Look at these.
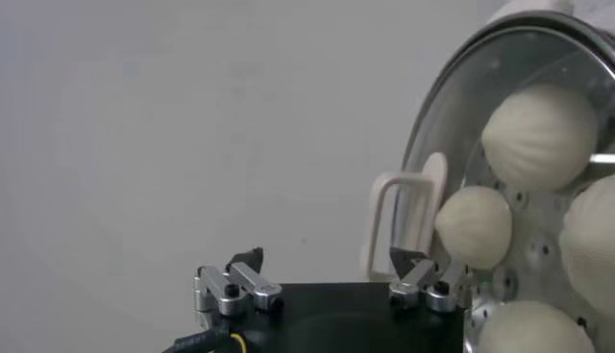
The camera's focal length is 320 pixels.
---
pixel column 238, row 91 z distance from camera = 50.9 centimetres
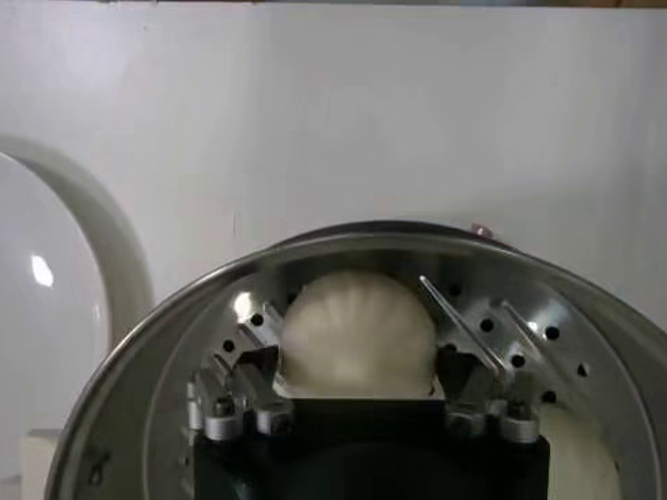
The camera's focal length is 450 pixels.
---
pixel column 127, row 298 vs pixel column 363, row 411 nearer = pixel column 363, row 411
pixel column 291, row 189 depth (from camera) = 38.1 centimetres
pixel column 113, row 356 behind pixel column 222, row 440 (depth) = 4.1 centimetres
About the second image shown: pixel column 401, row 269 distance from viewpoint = 24.9 centimetres
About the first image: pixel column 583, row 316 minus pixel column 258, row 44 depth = -29.8 centimetres
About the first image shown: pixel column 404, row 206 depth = 35.4 centimetres
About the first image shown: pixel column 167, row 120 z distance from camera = 51.8 centimetres
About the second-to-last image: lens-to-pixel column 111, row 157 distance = 52.6 centimetres
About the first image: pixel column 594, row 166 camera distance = 20.5 centimetres
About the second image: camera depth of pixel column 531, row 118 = 35.5 centimetres
